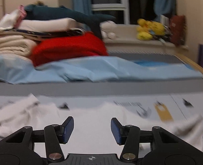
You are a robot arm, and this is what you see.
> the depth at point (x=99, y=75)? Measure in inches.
29.7 in.
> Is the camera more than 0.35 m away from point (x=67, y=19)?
Yes.
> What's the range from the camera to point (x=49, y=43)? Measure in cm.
81.1 cm.
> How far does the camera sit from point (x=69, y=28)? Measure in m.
0.851 m.
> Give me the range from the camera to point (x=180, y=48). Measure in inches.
47.2 in.
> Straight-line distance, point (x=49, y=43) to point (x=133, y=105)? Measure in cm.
69.4 cm.
